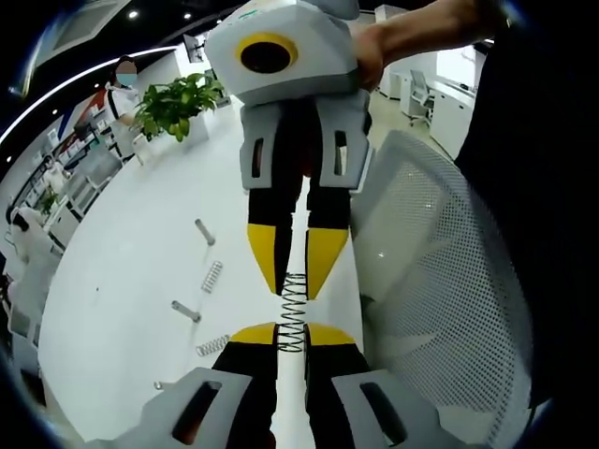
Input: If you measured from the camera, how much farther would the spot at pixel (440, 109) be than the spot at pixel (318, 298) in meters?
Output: 1.289 m.
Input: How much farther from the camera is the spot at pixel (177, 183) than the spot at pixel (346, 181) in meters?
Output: 0.404 m.
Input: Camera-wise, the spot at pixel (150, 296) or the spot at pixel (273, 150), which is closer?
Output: The spot at pixel (273, 150).
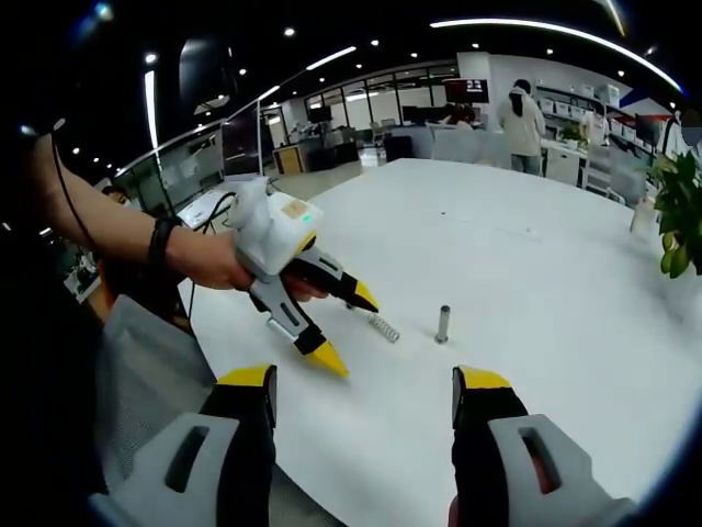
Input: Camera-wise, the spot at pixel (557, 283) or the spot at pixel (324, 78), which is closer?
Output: The spot at pixel (557, 283).
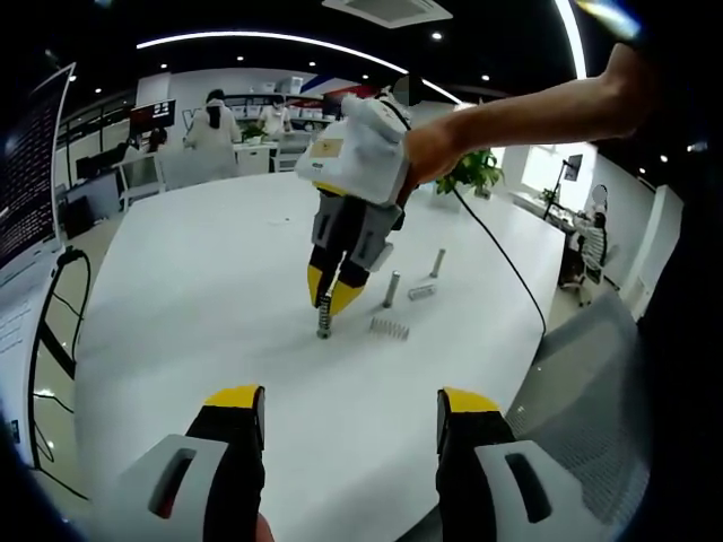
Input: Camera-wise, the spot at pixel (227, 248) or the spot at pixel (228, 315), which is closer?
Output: The spot at pixel (228, 315).
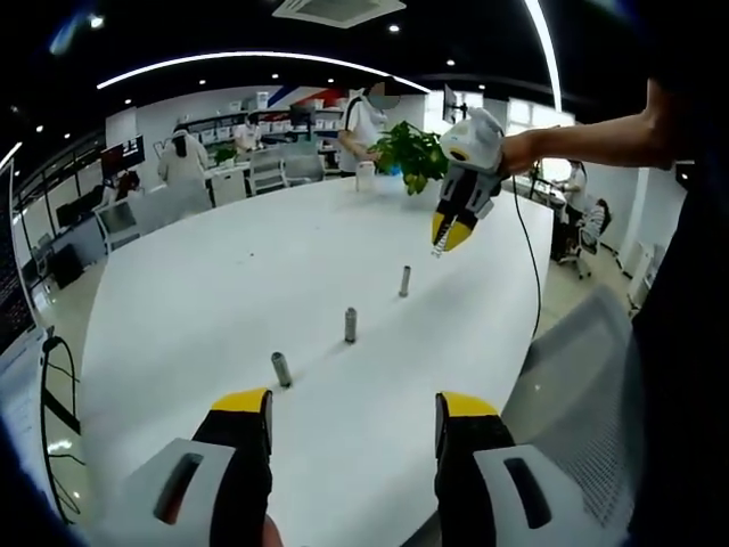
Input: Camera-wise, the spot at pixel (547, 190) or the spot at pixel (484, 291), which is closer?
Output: The spot at pixel (484, 291).
